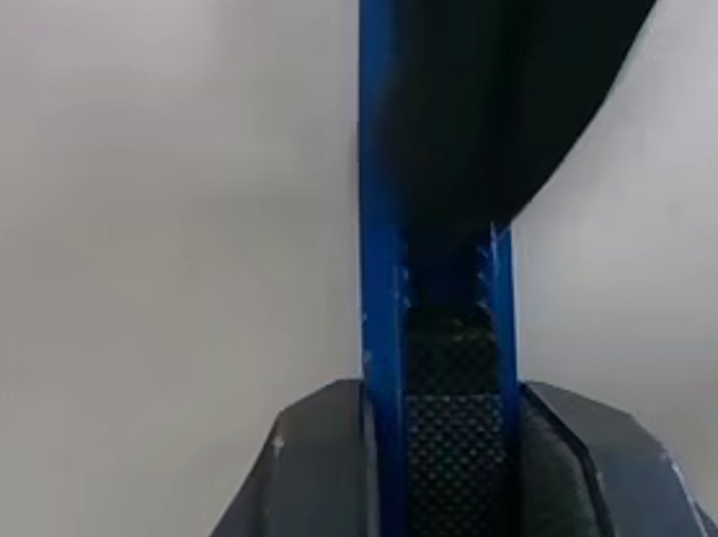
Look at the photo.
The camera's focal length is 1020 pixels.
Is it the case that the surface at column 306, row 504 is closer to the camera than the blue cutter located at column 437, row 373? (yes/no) yes
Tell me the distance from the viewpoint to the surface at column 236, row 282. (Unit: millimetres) about 106 millimetres
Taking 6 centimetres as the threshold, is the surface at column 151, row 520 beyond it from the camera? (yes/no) yes
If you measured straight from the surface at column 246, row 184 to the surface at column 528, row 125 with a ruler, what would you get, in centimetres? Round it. about 3 centimetres
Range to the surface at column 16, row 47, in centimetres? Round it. about 12 centimetres
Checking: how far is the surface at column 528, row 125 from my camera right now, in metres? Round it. about 0.09 metres
